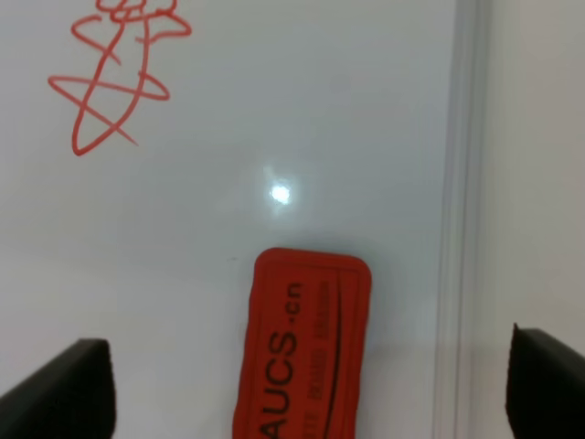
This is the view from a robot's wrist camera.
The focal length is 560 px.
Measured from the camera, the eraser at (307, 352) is ten inches away.
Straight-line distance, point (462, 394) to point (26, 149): ten inches.
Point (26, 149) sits eleven inches from the camera.
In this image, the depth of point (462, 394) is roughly eleven inches.
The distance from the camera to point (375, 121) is eleven inches.
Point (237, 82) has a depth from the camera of eleven inches.
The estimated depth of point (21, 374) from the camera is eleven inches.
